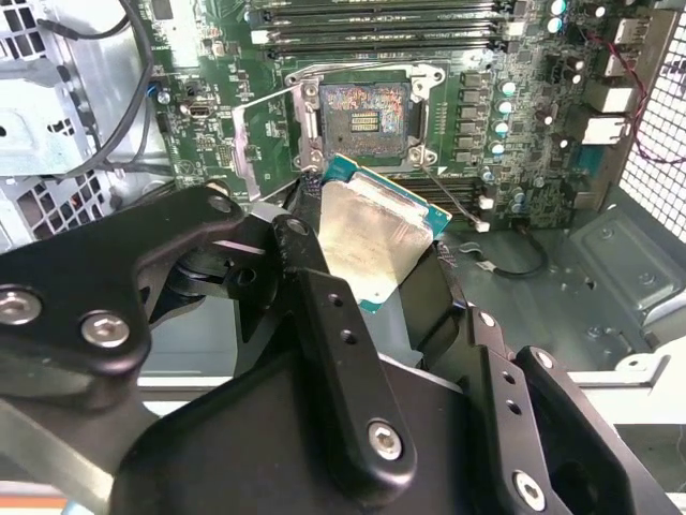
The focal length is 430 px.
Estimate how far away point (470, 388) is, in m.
0.092
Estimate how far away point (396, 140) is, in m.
0.294
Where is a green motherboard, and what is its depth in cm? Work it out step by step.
Location: (461, 90)
Edges: (158, 114), (624, 114)
Size in pixels = 624 − 158 = 466 px
Actual size ≈ 30.0 cm
Distance = focal length × actual size / size in pixels = 430 × 30.0 / 466 = 27.7 cm
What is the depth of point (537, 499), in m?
0.065
